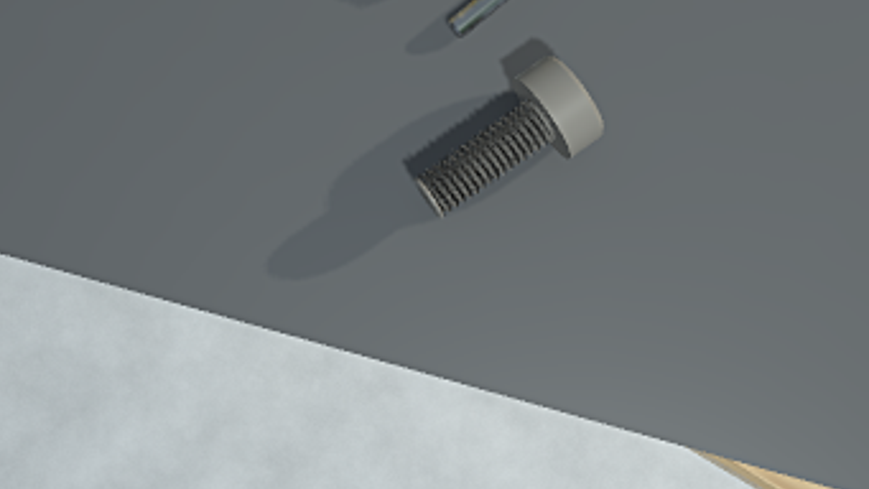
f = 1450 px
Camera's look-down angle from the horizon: 85°
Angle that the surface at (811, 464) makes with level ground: 0°
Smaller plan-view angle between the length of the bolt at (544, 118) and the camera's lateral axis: 35°
